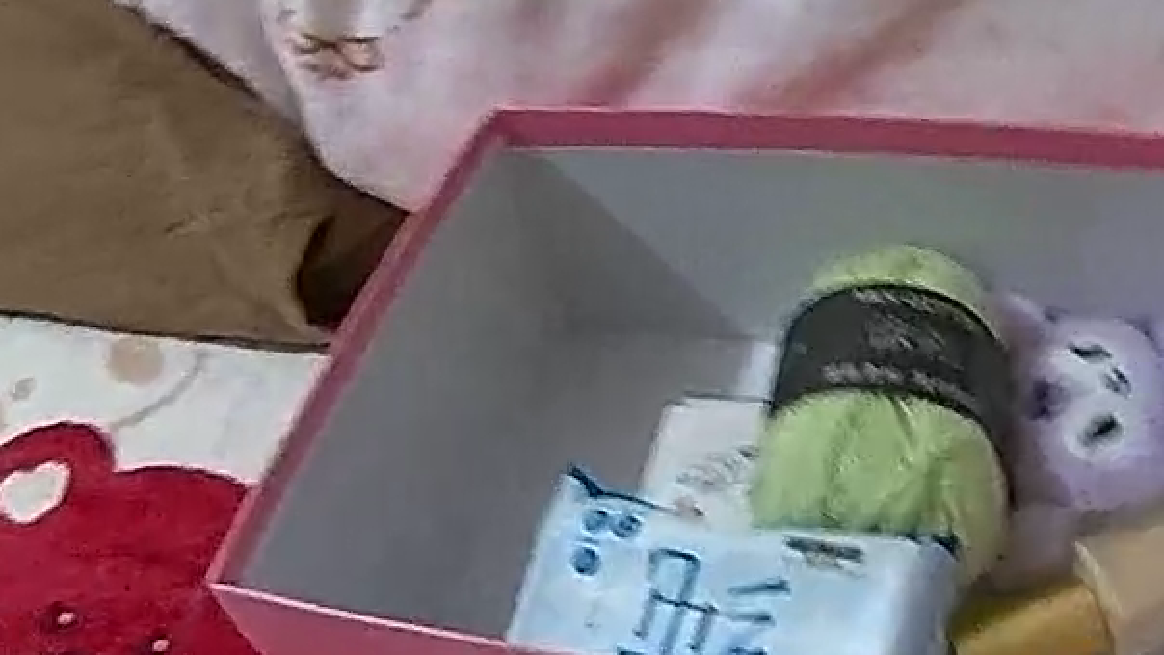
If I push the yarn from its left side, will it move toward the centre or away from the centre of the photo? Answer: away from the centre
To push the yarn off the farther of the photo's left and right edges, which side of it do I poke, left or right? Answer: right
